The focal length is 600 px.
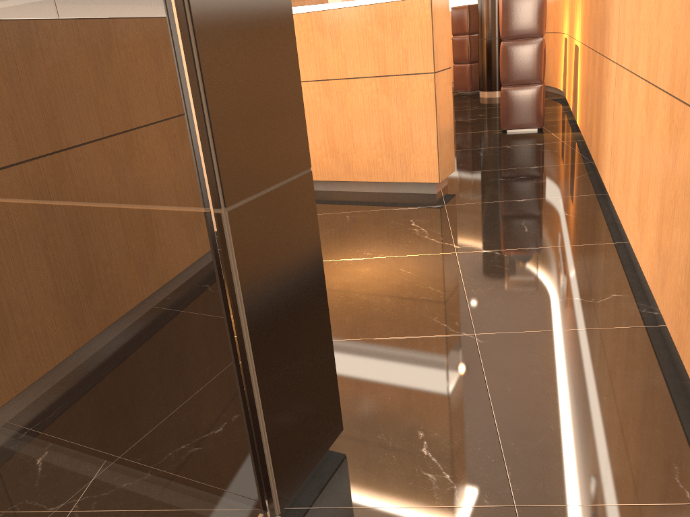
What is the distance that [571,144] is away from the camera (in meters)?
5.99

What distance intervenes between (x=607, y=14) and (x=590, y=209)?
1.34 meters

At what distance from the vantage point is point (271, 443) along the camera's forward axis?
5.20ft

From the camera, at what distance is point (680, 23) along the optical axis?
211 centimetres

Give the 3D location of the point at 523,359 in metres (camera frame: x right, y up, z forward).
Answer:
(0.71, -0.40, 2.36)

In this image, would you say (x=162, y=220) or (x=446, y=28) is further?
(x=446, y=28)

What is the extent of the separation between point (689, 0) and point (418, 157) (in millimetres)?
2733

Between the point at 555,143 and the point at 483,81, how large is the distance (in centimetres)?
435

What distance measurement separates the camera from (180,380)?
1.22 m

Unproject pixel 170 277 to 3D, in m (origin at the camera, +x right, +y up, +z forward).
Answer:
(-0.35, -0.04, 1.19)

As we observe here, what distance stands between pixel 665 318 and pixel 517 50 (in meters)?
4.96

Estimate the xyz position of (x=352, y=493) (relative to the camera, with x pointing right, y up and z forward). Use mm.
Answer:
(23, -698, 1776)

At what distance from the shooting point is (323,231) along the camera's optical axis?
13.7ft

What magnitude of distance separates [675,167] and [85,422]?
211 centimetres

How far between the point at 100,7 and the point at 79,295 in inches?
18.7

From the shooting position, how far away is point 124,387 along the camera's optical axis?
1.05 m

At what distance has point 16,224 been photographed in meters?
0.83

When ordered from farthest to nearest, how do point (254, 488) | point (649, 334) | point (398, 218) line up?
1. point (398, 218)
2. point (649, 334)
3. point (254, 488)

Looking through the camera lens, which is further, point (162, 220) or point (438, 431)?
point (438, 431)

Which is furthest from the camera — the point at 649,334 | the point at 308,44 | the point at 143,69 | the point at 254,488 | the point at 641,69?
the point at 308,44

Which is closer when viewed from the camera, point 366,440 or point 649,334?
point 366,440

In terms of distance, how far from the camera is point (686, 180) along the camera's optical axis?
6.62ft

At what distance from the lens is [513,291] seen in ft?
9.68
